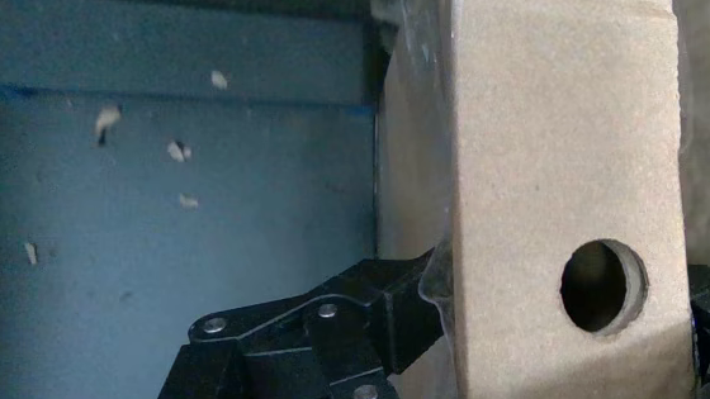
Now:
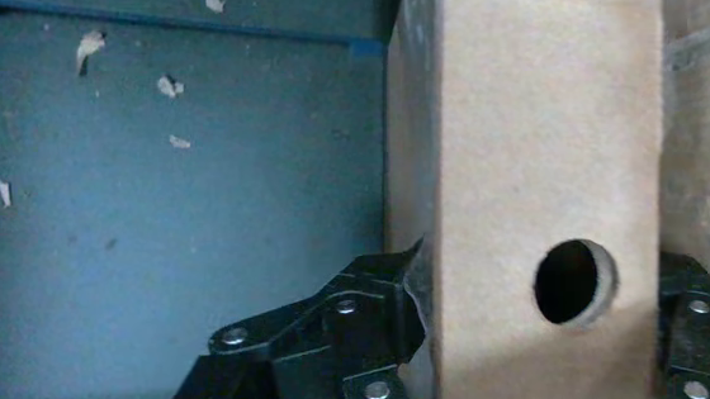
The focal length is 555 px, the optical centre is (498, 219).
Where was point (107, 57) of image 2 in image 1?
[122, 128]
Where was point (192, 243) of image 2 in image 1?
[199, 293]
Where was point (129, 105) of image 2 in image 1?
[142, 170]
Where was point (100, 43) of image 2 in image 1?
[117, 116]
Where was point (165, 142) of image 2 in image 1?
[175, 201]
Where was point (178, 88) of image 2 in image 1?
[186, 152]
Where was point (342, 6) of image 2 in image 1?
[334, 76]
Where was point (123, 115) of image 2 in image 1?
[137, 179]
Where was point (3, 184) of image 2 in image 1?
[29, 245]
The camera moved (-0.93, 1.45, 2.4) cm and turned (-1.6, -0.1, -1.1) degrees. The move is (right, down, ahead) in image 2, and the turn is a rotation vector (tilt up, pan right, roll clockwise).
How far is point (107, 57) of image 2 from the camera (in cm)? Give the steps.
In image 1: (122, 128)
Lens distortion: small
With the camera's turn undone = (122, 128) rotated by (1.6, 0.1, 1.1) degrees = (123, 105)
Shift in y = 105 - 57 = 48 px
Pixels from centre = 105 - 219 = -114 px
Depth = (focal length · move down - pixels from centre · move ahead) / shift = (555 · 1.45 - (-114) · 2.4) / 48 = (804.75 - (-273.6)) / 48 = 1078.35 / 48 = 22.5 cm
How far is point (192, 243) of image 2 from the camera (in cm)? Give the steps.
In image 1: (199, 293)
Lens distortion: small
With the camera's turn undone = (199, 293) rotated by (1.6, 0.1, 1.1) degrees = (200, 272)
Shift in y = 272 - 243 = 29 px
Pixels from centre = 272 - 219 = 53 px
Depth = (focal length · move down - pixels from centre · move ahead) / shift = (555 · 1.45 - 53 · 2.4) / 29 = (804.75 - 127.2) / 29 = 677.55 / 29 = 23.4 cm
